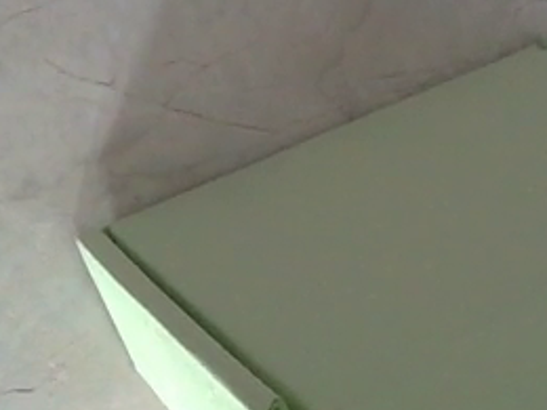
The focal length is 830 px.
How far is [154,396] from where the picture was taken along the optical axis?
0.216 meters

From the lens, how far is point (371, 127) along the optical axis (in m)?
0.221

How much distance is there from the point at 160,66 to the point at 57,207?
4.2 centimetres

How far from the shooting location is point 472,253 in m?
0.153

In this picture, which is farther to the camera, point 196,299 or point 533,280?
point 196,299

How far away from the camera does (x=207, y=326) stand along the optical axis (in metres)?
0.154

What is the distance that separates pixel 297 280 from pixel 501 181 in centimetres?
5.1

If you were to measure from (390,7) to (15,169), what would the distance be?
4.30 inches

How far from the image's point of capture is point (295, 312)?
15.0cm

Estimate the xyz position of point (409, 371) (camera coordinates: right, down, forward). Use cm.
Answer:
(2.1, 2.6, 12.8)

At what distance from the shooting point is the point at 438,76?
23.8 centimetres

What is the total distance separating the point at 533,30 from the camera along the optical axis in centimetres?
25.1

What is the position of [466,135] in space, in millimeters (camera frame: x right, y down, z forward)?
(47, -17, 200)

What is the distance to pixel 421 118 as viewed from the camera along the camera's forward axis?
0.712ft

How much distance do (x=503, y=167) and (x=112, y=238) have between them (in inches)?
3.62

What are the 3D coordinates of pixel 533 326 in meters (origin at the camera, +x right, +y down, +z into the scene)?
(0.041, 0.019, 0.130)

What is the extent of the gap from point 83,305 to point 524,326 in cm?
11.4

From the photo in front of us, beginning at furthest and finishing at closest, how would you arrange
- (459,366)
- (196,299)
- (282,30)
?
(282,30), (196,299), (459,366)

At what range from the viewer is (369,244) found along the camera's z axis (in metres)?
0.164

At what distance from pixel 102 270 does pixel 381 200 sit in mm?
64

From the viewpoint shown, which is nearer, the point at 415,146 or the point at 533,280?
the point at 533,280

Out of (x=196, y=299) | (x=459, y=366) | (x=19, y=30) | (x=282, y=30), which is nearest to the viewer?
(x=459, y=366)

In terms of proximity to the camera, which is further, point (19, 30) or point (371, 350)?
point (19, 30)
